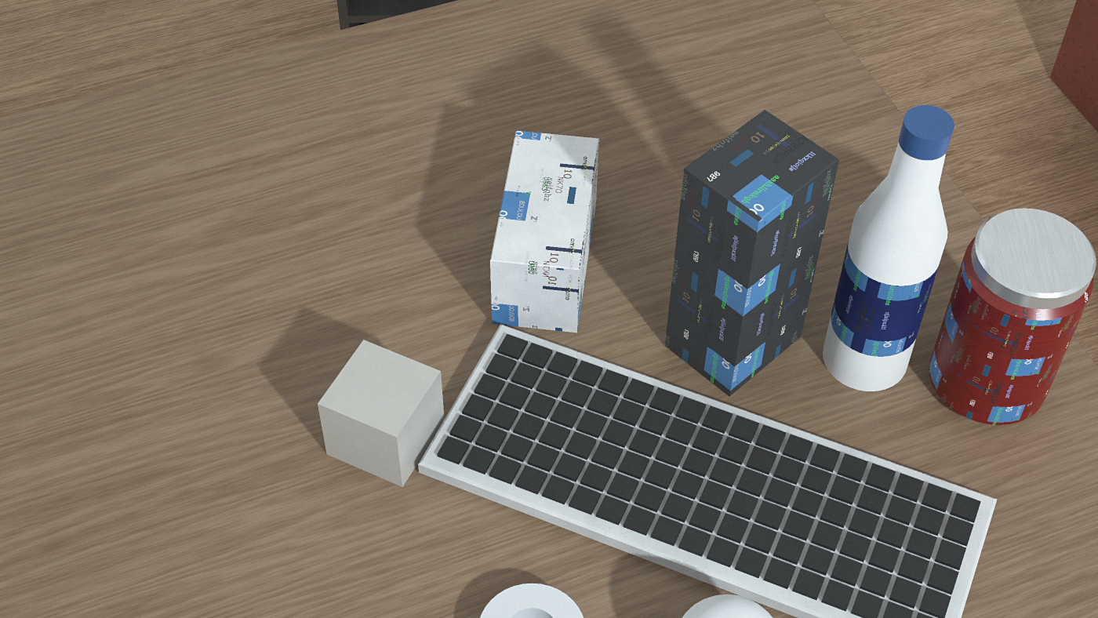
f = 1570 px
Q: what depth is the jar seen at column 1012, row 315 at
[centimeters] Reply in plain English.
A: Around 98.8 centimetres.
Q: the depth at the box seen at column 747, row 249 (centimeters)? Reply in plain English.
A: The depth is 97.9 centimetres.
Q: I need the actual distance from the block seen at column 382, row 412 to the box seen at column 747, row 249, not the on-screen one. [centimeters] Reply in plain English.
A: That's roughly 25.5 centimetres.
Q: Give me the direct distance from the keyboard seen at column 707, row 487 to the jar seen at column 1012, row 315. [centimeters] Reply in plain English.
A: About 22.2 centimetres.
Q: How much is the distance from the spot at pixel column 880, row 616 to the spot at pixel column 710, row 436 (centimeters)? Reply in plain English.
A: 16.4 centimetres
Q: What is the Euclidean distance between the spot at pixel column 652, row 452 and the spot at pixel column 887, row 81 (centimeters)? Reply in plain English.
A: 164.9 centimetres or so.
